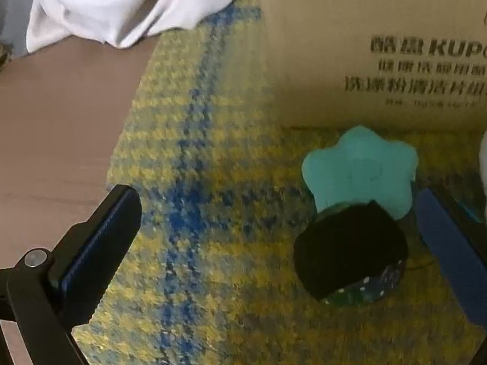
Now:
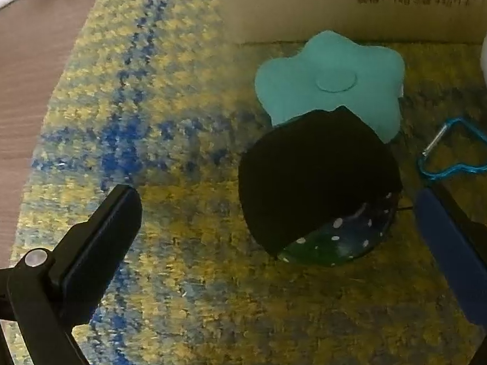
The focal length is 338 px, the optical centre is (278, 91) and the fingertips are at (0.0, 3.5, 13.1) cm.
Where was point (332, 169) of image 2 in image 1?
[365, 244]
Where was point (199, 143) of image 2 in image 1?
[254, 211]
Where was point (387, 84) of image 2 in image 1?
[403, 174]
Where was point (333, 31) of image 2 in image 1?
[365, 126]
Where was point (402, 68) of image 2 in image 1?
[416, 159]
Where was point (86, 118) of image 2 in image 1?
[150, 178]
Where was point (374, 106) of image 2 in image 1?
[393, 192]
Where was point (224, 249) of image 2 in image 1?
[275, 293]
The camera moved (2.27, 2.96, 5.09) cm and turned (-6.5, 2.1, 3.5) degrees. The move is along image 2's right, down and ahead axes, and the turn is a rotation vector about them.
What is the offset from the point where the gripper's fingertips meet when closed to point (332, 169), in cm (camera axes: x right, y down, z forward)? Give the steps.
In image 1: (365, 244)
Lens distortion: too large to triangulate
Estimated depth: about 10.4 cm
Right of the camera = (x - centre x) * depth / focal length = (332 - 278) * 10.4 / 338 = 1.7 cm
Down from the camera = (y - centre y) * depth / focal length = (169 - 91) * 10.4 / 338 = 2.4 cm
Offset = (right, down, depth) - fingertips = (1.7, 2.4, 10.4) - (0.0, 3.5, 13.1) = (1.7, -1.1, -2.7) cm
Would closing now pinch that exact spot? maybe
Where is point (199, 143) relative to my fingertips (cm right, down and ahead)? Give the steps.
In image 1: (254, 211)
Lens distortion: small
Without the rotation = (254, 211) rotated by (6.5, -2.1, -3.5) degrees = (249, 171)
Disparity in x = 249 - 199 = 50 px
Pixels from centre = 249 - 278 = -29 px
Depth = (focal length * move right - pixels from centre * move ahead) / disparity = (338 * 2.27 - (-29) * 5.09) / 50 = (767.26 - (-147.61)) / 50 = 914.87 / 50 = 18.3 cm
Right of the camera = (x - centre x) * depth / focal length = (199 - 278) * 18.3 / 338 = -4.3 cm
Down from the camera = (y - centre y) * depth / focal length = (143 - 91) * 18.3 / 338 = 2.8 cm
Offset = (right, down, depth) - fingertips = (-4.3, 2.8, 18.3) - (0.0, 3.5, 13.1) = (-4.3, -0.7, 5.2) cm
Would closing now pinch that exact spot? no
